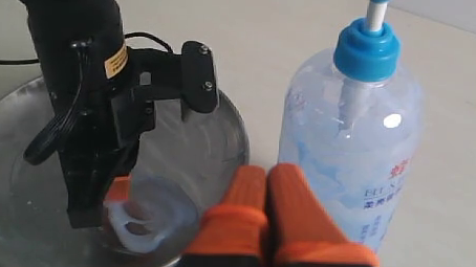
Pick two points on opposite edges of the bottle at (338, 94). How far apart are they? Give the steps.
Real size ~ 8.2 cm
Edge pixels: (288, 88), (422, 106)
Apparent size = sqrt((422 - 288)**2 + (106 - 88)**2) = 135 px
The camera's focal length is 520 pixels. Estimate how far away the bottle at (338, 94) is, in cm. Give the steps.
Depth = focal length * real size / apparent size = 520 * 8.2 / 135 = 31.6 cm
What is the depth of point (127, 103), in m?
0.347
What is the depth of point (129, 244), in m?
0.421
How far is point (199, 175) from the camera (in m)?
0.478
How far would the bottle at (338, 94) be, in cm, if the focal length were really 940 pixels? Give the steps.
Depth = focal length * real size / apparent size = 940 * 8.2 / 135 = 57.1 cm
